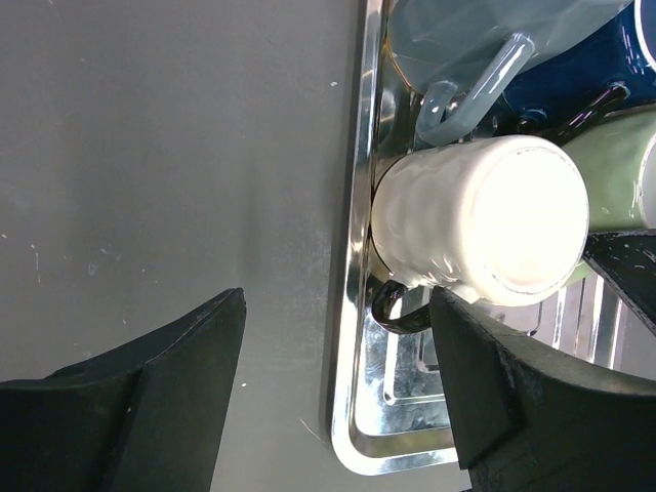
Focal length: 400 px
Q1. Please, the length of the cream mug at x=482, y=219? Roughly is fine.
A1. 12 cm.

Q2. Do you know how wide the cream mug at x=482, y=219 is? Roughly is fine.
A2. 8 cm.

